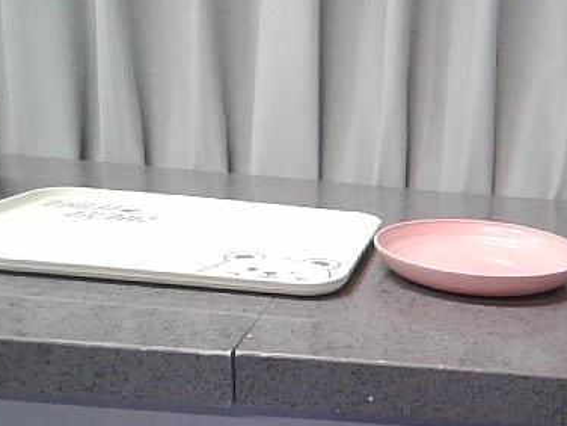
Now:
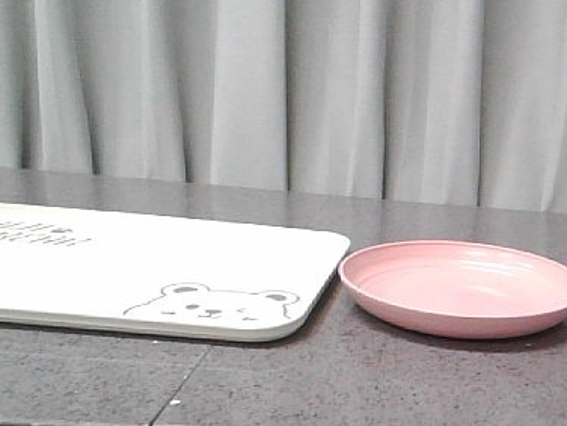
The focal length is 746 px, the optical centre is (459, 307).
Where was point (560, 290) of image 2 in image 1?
[563, 258]
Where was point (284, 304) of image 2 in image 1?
[328, 268]
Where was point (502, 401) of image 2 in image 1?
[513, 340]
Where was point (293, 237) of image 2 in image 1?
[330, 217]
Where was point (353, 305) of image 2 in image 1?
[387, 270]
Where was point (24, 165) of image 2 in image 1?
[83, 157]
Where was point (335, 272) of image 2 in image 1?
[370, 243]
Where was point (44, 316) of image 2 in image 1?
[134, 273]
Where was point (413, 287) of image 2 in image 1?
[437, 257]
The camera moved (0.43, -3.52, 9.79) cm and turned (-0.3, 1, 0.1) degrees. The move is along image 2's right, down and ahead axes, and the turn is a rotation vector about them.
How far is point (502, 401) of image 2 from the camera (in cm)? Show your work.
In image 1: (513, 340)
Lens distortion: small
Corrected for the turn = (513, 340) rotated by (0.3, -1, -0.1) degrees = (500, 336)
Parallax in y = 336 − 401 = -65 px
Pixels from centre = 336 − 307 = 29 px
Depth = (focal length × move down − pixels from centre × move ahead) ÷ parallax = (746 × (-3.52) − 29 × 9.79) ÷ (-65) = (-2625.92 − 283.91) ÷ (-65) = -2909.83 ÷ (-65) = 44.8 cm
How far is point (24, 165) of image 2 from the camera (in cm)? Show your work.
In image 1: (83, 157)
Lens distortion: small
Corrected for the turn = (83, 157) rotated by (0.3, -1, -0.1) degrees = (66, 152)
Parallax in x = 66 − 24 = 42 px
Pixels from centre = 66 − 459 = -393 px
Depth = (focal length × move right − pixels from centre × move ahead) ÷ parallax = (746 × 0.43 − (-393) × 9.79) ÷ 42 = (320.78 − (-3847.47)) ÷ 42 = 4168.25 ÷ 42 = 99.2 cm
